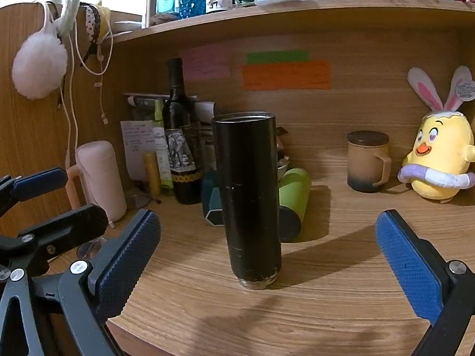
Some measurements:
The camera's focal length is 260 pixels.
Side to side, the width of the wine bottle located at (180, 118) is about 0.068 metres.
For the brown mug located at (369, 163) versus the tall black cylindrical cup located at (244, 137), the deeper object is the brown mug.
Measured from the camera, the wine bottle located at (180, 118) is 0.470 metres away.
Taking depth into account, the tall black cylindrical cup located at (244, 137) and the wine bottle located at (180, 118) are 0.283 metres apart.
